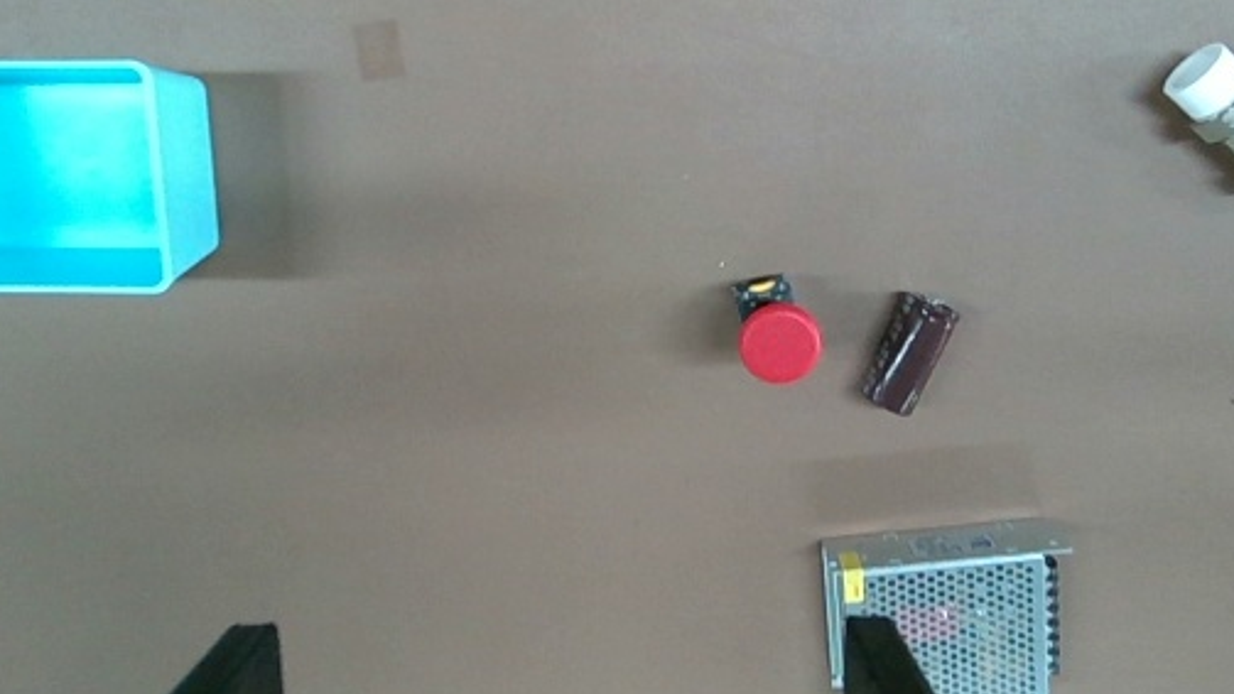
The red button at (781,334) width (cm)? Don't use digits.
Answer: Four centimetres
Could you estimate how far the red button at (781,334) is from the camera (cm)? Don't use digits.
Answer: Forty-three centimetres
